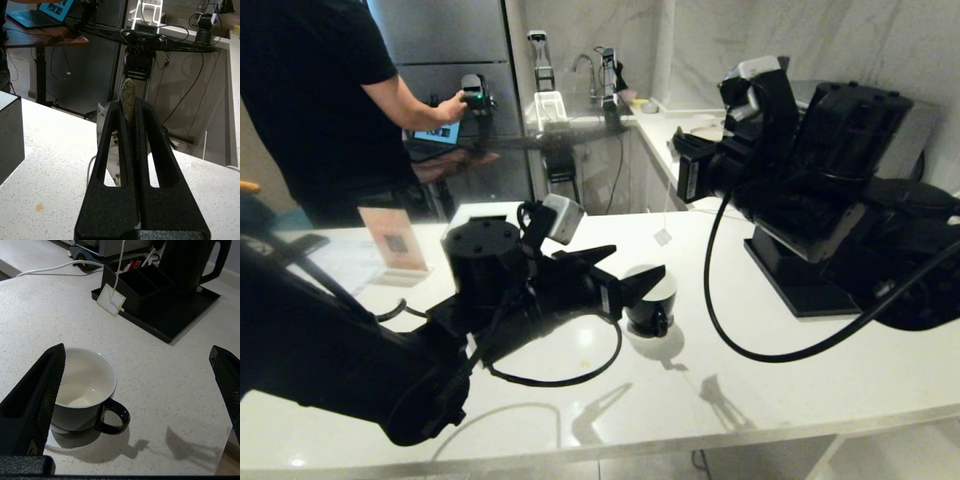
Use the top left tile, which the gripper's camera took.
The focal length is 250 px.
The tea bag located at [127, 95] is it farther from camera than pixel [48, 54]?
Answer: No
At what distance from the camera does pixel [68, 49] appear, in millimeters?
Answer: The depth is 1681 mm.
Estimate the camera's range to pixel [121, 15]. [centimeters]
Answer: Close to 155 cm.
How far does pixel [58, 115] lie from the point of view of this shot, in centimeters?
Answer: Maybe 67 cm.
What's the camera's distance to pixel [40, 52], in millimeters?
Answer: Around 1482 mm.
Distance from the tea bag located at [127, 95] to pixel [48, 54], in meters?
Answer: 1.76 m or so.
